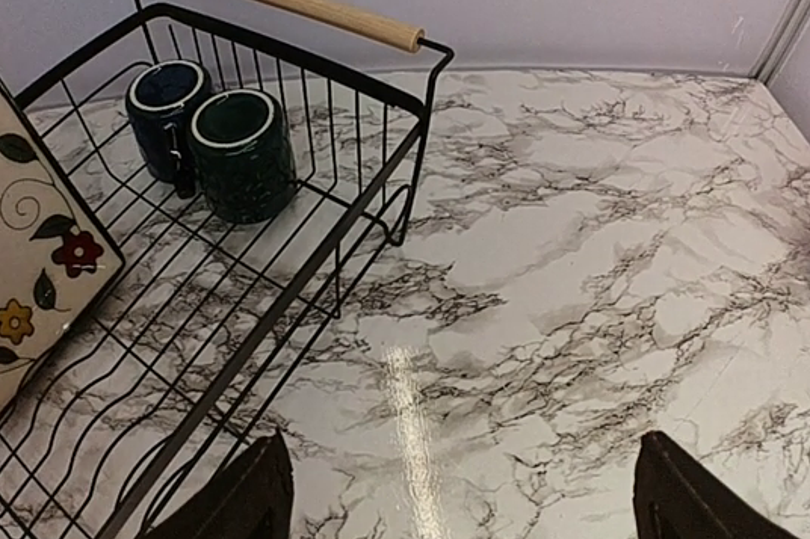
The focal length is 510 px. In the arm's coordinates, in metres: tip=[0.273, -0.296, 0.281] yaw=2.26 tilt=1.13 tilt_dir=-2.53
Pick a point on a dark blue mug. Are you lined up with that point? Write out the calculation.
Dark blue mug: at (163, 98)
Going straight down, the gripper lands at: (406, 529)
Gap right in the picture ≈ -0.229 m
Gap up in the picture ≈ 0.293 m
Picture right, in the arm's axes = (cos(yaw), sin(yaw)) = (cos(2.26), sin(2.26)) = (-0.636, 0.772)
Picture up, in the arm's axes = (-sin(yaw), cos(yaw)) = (-0.772, -0.636)
Move = gap right · picture right + gap up · picture up = -0.229 · (-0.636, 0.772) + 0.293 · (-0.772, -0.636) = (-0.081, -0.363) m
New position = tip + move = (0.273, -0.296) + (-0.081, -0.363) = (0.192, -0.659) m
Length of the move = √((-0.081)² + (-0.363)²) = 0.372 m
Lined up (within 0.02 m)? 0.372 ≥ 0.02, so no
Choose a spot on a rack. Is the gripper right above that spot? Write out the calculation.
Rack: at (160, 385)
Going straight down, the gripper lands at: (406, 529)
Gap right in the picture ≈ -0.198 m
Gap up in the picture ≈ 0.087 m
Picture right, in the arm's axes = (cos(yaw), sin(yaw)) = (cos(2.26), sin(2.26)) = (-0.636, 0.772)
Picture up, in the arm's axes = (-sin(yaw), cos(yaw)) = (-0.772, -0.636)
Move = gap right · picture right + gap up · picture up = -0.198 · (-0.636, 0.772) + 0.087 · (-0.772, -0.636) = (0.059, -0.208) m
New position = tip + move = (0.273, -0.296) + (0.059, -0.208) = (0.332, -0.504) m
Length of the move = √(0.059² + (-0.208)²) = 0.216 m
Lined up (within 0.02 m)? 0.216 ≥ 0.02, so no
